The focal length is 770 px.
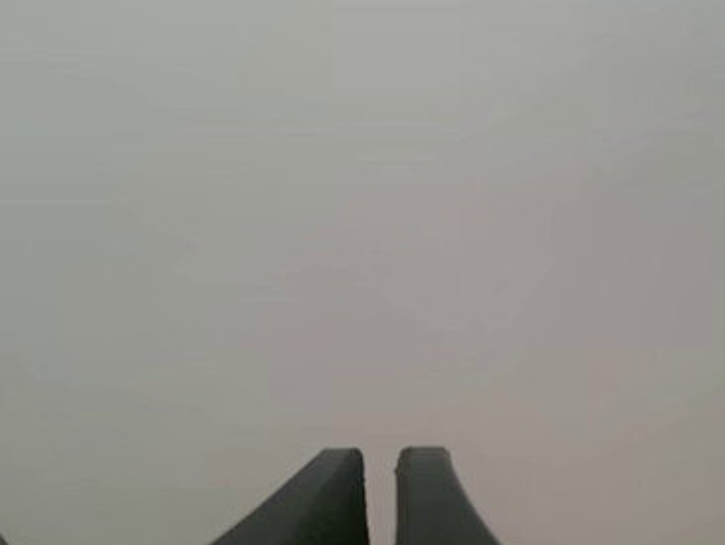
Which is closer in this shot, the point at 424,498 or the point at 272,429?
the point at 424,498

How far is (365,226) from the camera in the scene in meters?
0.428

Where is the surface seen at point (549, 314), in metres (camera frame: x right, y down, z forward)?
(0.106, 0.024, 0.429)

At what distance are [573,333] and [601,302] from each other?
0.087 feet

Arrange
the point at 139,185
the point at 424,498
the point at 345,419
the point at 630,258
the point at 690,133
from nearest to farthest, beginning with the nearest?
the point at 424,498 → the point at 690,133 → the point at 630,258 → the point at 139,185 → the point at 345,419

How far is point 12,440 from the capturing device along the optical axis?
573 mm

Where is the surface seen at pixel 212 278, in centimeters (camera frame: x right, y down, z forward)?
(-8.6, 0.4, 46.8)

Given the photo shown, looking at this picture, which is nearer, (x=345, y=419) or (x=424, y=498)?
(x=424, y=498)

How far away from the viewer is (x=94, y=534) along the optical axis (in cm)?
60.9

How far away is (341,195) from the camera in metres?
0.422

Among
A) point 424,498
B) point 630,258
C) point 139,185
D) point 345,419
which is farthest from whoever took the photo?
point 345,419

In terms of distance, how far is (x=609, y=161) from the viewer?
1.241 ft

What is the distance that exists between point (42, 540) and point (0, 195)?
29.8 cm

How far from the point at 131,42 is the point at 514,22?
0.190 metres

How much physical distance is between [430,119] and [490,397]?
0.582 feet

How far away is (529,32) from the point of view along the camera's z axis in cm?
35.7

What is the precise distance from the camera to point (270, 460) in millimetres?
532

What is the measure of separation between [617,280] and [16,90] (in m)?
0.333

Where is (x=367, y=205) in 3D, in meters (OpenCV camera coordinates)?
(0.004, -0.036, 0.421)

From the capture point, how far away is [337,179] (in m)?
0.418

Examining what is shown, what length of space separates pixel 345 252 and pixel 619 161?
0.157 meters

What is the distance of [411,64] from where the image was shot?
0.378 meters
